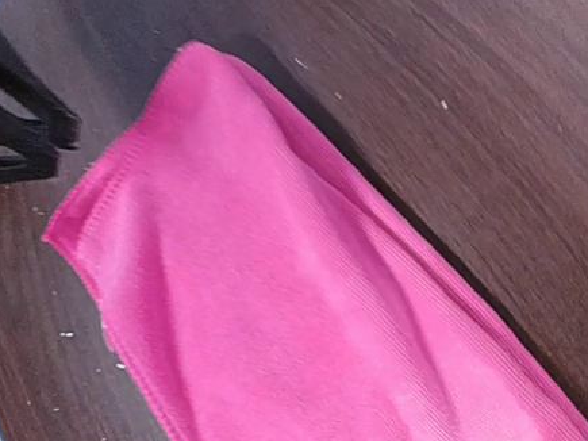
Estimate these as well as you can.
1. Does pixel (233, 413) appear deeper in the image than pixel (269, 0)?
No.
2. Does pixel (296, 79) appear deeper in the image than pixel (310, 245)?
Yes.
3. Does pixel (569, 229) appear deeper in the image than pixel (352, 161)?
No.
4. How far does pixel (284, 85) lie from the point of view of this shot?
~0.236 metres.
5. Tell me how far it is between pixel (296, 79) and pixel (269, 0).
~0.066 metres.
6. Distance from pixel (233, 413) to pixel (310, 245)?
~0.086 metres.
